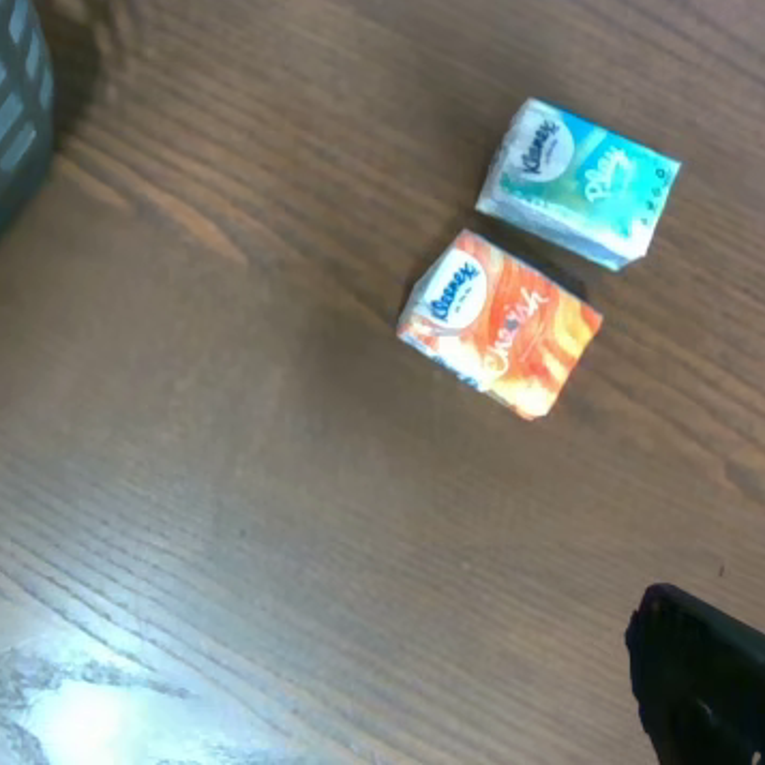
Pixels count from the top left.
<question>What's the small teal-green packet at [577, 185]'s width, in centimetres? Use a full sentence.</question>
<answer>A gripper closing on the small teal-green packet at [577, 185] needs an opening of about 5.3cm.</answer>
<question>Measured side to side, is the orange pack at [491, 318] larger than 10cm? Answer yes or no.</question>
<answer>no</answer>
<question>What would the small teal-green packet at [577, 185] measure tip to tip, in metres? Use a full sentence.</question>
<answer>The physical length of the small teal-green packet at [577, 185] comes to roughly 0.075m.</answer>
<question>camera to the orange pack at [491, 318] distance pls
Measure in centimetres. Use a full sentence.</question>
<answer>The estimated depth of the orange pack at [491, 318] from the camera is 29.8cm.</answer>
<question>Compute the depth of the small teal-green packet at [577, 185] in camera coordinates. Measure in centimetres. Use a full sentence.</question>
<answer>In camera coordinates, the small teal-green packet at [577, 185] has a depth of 30.5cm.</answer>
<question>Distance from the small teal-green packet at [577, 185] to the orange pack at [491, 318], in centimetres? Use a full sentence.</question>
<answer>The distance of the orange pack at [491, 318] from the small teal-green packet at [577, 185] is about 7.2cm.</answer>
